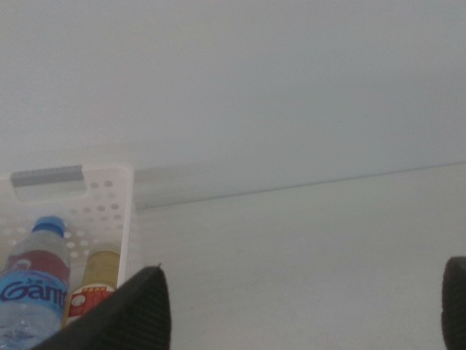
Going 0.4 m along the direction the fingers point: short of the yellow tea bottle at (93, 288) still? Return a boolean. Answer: False
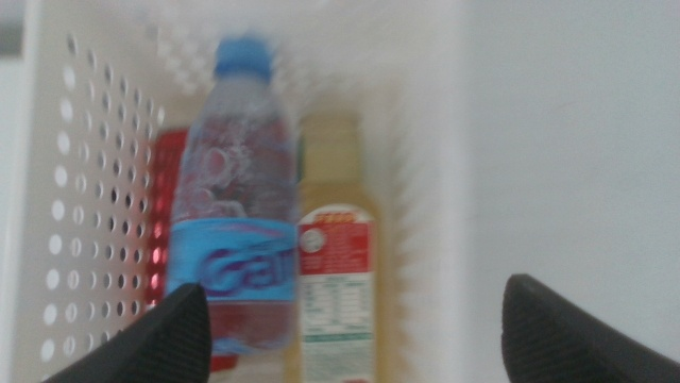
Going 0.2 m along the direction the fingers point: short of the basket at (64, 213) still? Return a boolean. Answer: False
